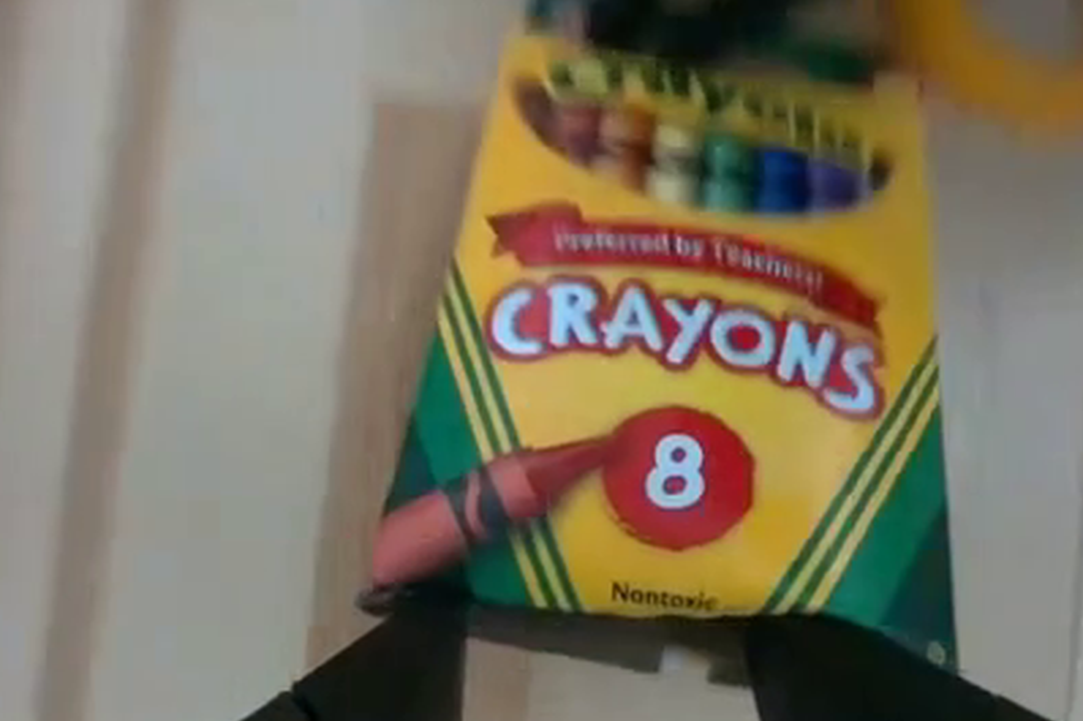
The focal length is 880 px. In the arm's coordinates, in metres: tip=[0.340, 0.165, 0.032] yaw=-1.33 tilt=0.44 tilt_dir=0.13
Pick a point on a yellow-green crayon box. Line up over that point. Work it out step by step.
Yellow-green crayon box: pixel (692, 311)
Where the gripper would land: (609, 618)
Error right in the image ≈ 0.009 m
Error up in the image ≈ 0.036 m
Image right, in the arm's axes = (cos(yaw), sin(yaw)) = (cos(-1.33), sin(-1.33)) = (0.238, -0.971)
Image up, in the arm's axes = (-sin(yaw), cos(yaw)) = (0.971, 0.238)
Move = error right · image right + error up · image up = 0.009 · (0.238, -0.971) + 0.036 · (0.971, 0.238) = (0.037, 0.000) m
New position = tip + move = (0.340, 0.165) + (0.037, 0.000) = (0.377, 0.165) m
Distance to move = √(0.037² + 0.000²) = 0.037 m
Already lined up (within 0.02 m)? 0.037 ≥ 0.02, so no
